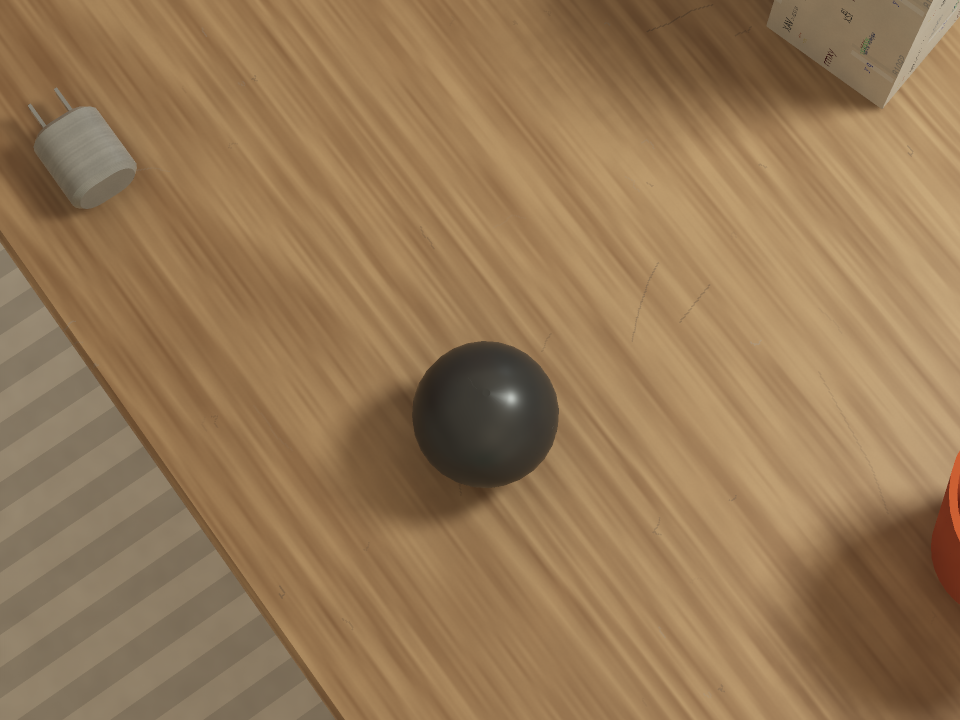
**Question:** i need the depth for the ball at pixel (x=485, y=414)
**Answer:** About 29.0 inches

**Question:** How far from the camera would you say the charger at pixel (x=83, y=155) is?
**Answer:** About 31.6 inches

**Question:** I'd like the distance from the camera to pixel (x=918, y=3).
**Answer:** About 29.8 inches

**Question:** Pixel (x=918, y=522) — depth?
**Answer:** About 30.8 inches

**Question:** Camera distance of pixel (x=475, y=211)?
**Answer:** About 32.4 inches

**Question:** What depth would a depth sensor at the camera report for pixel (x=369, y=364)?
**Answer:** About 31.6 inches

**Question:** Estimate the distance from the camera to pixel (x=881, y=203).
**Answer:** About 32.5 inches

